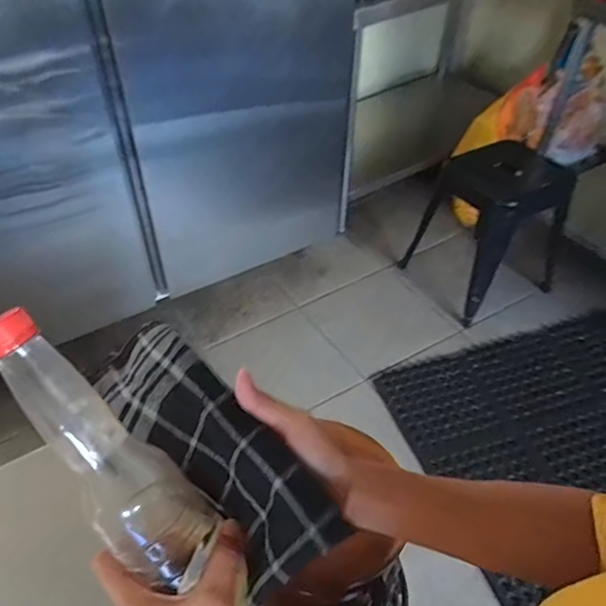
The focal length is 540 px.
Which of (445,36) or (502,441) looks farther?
(445,36)

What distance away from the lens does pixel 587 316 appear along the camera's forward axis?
6.103ft

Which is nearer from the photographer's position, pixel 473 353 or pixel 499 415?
pixel 499 415

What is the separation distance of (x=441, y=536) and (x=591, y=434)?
139.5 cm

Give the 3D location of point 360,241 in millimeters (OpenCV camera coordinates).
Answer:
(216, -233, 2217)

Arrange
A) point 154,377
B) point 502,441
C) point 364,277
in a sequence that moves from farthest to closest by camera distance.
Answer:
point 364,277 > point 502,441 > point 154,377

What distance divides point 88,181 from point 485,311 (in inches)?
51.13

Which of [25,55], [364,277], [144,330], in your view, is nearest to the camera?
[144,330]

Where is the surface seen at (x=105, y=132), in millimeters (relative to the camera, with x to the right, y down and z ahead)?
(-521, -443, 1395)

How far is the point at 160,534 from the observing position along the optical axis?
0.368 m

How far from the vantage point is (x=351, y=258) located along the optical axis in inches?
81.17

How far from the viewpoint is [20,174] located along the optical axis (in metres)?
1.401

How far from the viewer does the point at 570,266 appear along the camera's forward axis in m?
1.870

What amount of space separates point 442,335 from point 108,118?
1.205 m

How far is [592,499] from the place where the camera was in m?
0.370

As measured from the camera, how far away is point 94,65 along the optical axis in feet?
4.292

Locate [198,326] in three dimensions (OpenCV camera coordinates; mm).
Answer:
(-364, 86, 1811)

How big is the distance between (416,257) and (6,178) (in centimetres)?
135.8

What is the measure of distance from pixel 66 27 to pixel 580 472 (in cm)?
168.7

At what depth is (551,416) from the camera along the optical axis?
1594 millimetres

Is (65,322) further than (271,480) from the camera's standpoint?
Yes

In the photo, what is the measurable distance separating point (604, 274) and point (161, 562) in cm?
189.0

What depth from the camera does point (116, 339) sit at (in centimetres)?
177.0
